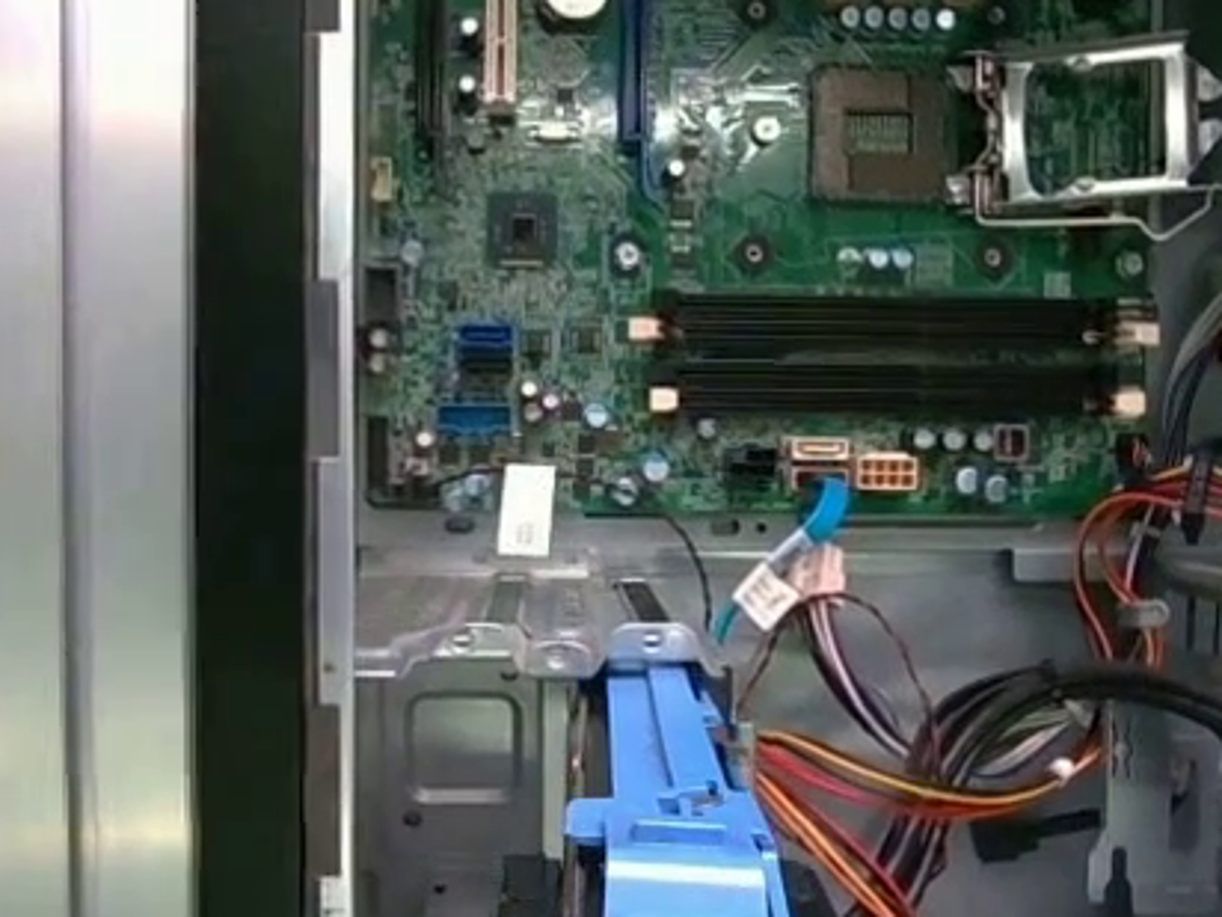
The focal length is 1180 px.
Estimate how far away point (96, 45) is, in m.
0.370
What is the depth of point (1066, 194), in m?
0.351
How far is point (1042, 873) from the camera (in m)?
0.387
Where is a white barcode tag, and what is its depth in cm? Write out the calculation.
Position in the image: (529, 488)
Endpoints: (522, 557), (529, 465)
Size in the image = sqrt((529 - 522)**2 + (557 - 465)**2) = 92 px
Real size ~ 2.4 cm
Depth = focal length * real size / size in the image = 1180 * 2.4 / 92 = 30.8 cm
